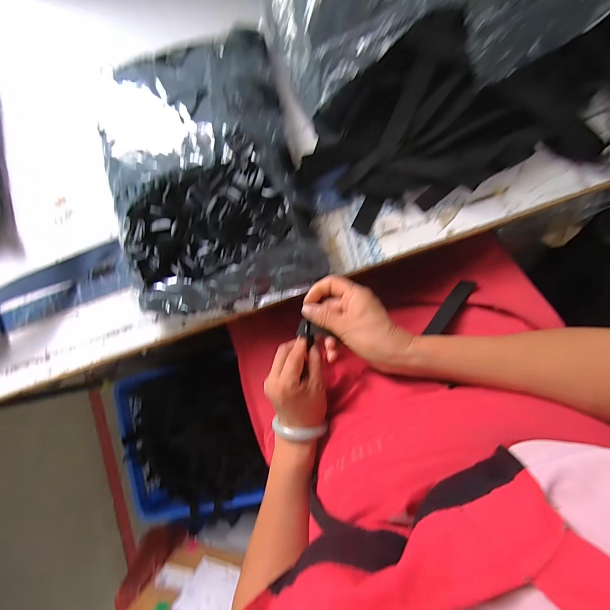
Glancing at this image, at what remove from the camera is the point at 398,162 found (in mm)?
379

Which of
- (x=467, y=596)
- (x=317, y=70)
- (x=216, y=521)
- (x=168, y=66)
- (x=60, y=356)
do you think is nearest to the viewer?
(x=467, y=596)

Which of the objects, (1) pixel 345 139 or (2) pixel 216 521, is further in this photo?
(2) pixel 216 521

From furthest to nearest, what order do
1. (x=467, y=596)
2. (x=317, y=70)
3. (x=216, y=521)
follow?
1. (x=216, y=521)
2. (x=317, y=70)
3. (x=467, y=596)

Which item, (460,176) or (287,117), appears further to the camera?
(287,117)

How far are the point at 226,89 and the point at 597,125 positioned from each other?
0.46m

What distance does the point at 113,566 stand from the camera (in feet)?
5.36

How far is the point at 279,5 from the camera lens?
384 millimetres

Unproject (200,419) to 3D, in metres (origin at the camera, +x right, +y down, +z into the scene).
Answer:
(-0.276, 0.301, 0.809)

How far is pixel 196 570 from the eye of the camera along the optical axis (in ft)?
2.35

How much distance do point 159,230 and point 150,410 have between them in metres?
0.69

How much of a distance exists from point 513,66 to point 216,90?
1.134ft

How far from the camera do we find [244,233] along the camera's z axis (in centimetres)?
40.4

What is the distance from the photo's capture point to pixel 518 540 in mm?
166

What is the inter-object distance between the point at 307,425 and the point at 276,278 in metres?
0.18

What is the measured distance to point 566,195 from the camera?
379 mm

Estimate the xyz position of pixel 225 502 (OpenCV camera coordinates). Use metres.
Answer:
(-0.219, 0.543, 0.844)

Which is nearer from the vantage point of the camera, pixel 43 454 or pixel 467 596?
pixel 467 596

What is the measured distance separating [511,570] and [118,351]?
1.601ft

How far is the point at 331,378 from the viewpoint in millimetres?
429

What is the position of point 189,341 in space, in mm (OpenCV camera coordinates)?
(-317, 100, 841)

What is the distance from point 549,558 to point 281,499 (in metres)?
0.27

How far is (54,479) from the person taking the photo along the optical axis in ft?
5.29
